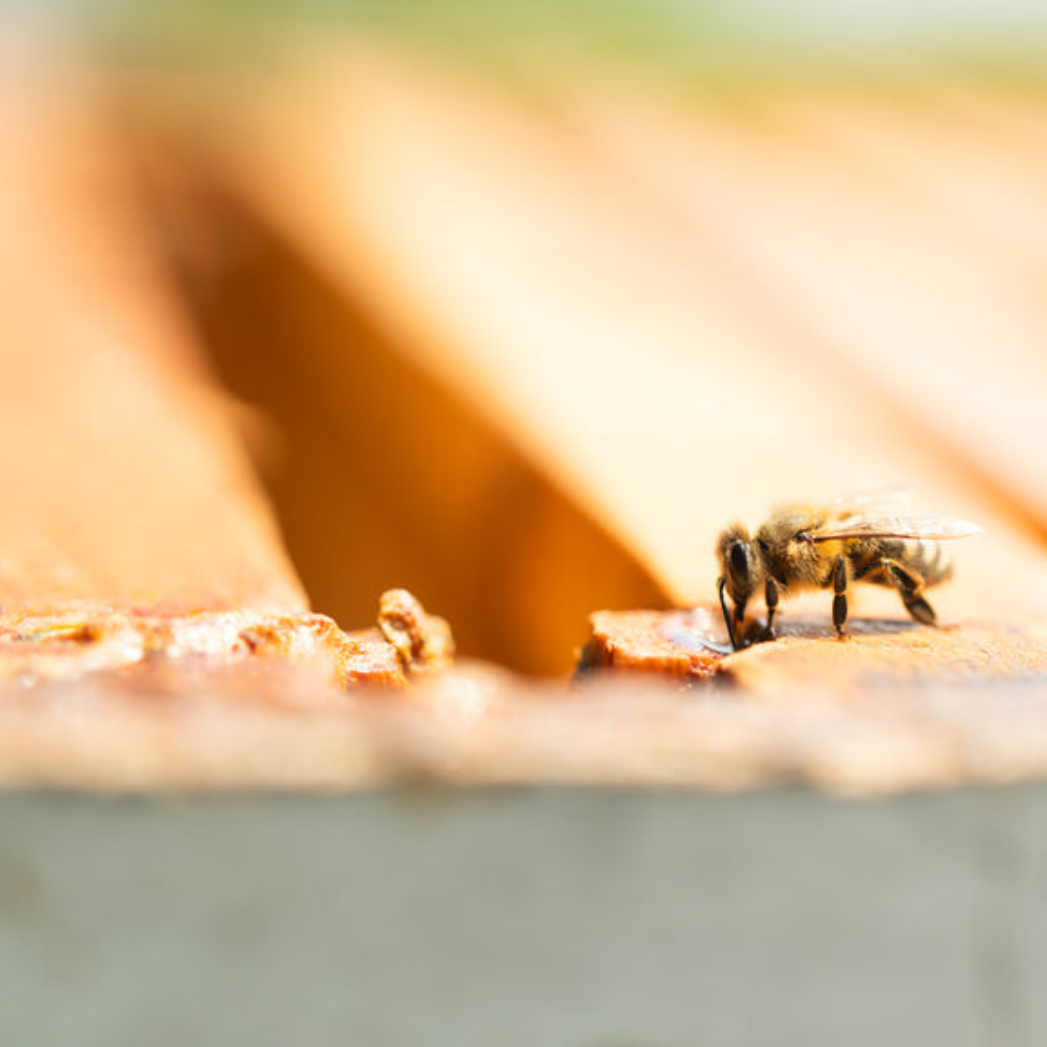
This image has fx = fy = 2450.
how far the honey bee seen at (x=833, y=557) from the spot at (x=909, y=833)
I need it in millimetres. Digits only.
43
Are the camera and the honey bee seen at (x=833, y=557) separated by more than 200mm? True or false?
False.
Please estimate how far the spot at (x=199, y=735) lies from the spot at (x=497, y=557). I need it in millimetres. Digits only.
46
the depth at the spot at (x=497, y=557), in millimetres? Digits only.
119
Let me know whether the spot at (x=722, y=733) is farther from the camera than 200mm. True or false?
False.
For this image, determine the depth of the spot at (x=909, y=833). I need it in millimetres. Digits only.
78
